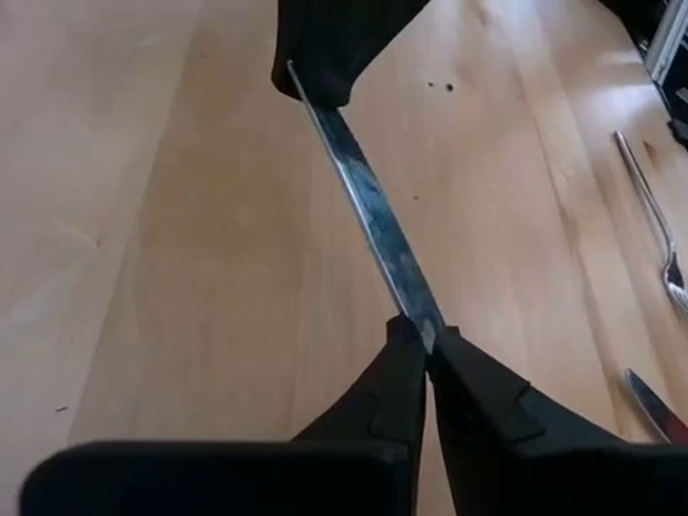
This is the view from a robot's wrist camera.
Which side of the fork at pixel (672,280) do I put my fingers on to slide it farther from the gripper, left or right, in the camera view?
Answer:
left
A graduated filter darkens the photo progressively toward its top edge. Which of the blade at pixel (670,424) or the fork at pixel (672,280) gets darkened more?
Answer:
the fork
